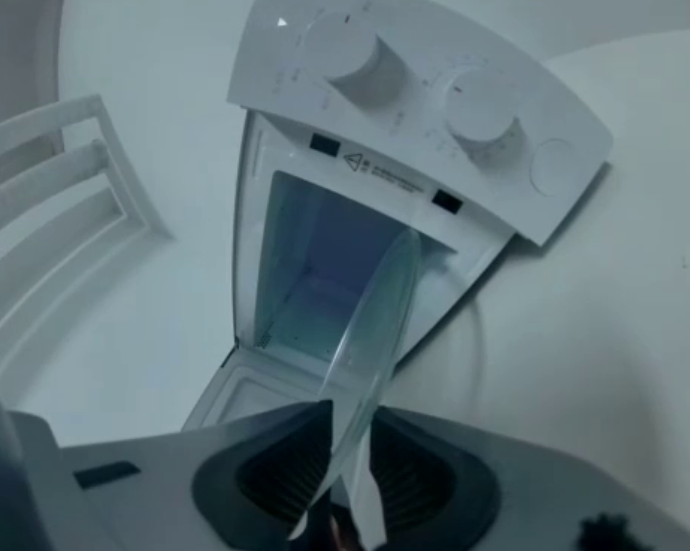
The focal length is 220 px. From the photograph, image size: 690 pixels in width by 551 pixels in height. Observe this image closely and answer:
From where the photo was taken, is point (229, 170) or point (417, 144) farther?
point (229, 170)

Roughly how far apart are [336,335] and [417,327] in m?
0.230

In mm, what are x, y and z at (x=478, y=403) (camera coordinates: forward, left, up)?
(159, -116, -110)

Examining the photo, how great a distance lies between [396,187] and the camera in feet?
0.531

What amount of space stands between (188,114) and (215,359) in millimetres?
676

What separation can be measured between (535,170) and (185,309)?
80.5 cm

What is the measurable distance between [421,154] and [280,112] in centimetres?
8.9

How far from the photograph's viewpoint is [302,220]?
426 mm

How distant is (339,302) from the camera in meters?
0.514

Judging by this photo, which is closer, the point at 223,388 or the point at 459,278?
the point at 459,278

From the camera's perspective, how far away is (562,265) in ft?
0.419

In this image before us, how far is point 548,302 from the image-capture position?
131 millimetres

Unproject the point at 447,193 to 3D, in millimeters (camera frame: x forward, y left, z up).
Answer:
(154, -75, 62)

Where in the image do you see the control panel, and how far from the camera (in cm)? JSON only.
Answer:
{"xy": [420, 90], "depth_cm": 9.9}

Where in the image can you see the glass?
(377, 330)

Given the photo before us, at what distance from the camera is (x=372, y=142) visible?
4.83 inches

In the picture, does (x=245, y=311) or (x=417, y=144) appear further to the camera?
(x=245, y=311)

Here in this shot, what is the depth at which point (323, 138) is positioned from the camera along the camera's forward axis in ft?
0.501

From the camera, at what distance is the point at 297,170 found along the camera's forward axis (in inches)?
6.76
